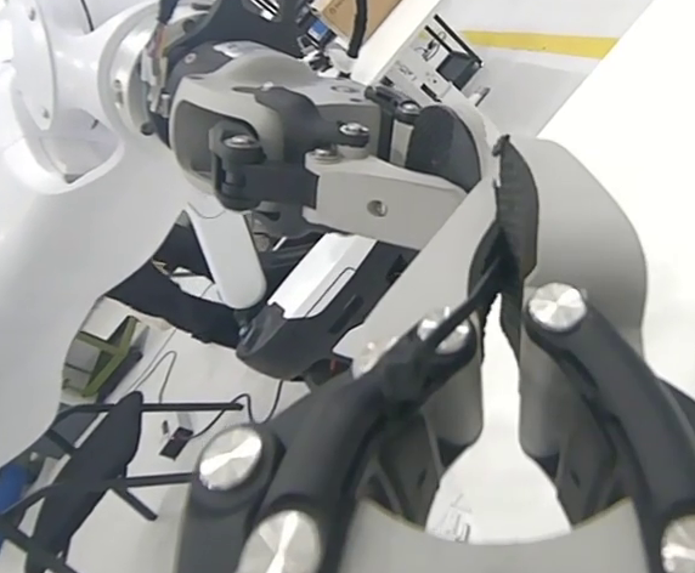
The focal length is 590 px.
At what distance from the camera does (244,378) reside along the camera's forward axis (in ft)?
9.37

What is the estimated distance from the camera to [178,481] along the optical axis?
2.26 metres

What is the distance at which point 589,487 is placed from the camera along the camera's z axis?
81 mm

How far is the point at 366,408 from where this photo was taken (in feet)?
0.28

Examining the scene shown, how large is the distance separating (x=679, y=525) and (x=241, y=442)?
0.06 metres

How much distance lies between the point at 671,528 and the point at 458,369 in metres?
0.04

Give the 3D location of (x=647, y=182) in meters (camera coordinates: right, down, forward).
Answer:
(0.242, -0.082, 0.388)

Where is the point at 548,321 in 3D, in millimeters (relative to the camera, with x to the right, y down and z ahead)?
(31, 5, 79)

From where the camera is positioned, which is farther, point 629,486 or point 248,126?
point 248,126

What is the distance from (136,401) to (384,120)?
236.8cm

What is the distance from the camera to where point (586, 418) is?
7.7cm

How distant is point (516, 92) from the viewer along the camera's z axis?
2.00 metres

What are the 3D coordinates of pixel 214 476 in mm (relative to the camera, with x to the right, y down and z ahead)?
(-14, 23, 83)

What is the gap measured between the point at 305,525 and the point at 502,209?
64 mm

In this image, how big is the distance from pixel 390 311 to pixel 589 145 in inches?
18.20

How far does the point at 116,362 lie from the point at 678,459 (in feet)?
16.22

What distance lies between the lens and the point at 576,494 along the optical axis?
0.09m

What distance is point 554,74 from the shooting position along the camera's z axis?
183.3 cm

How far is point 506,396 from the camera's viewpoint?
1.344ft
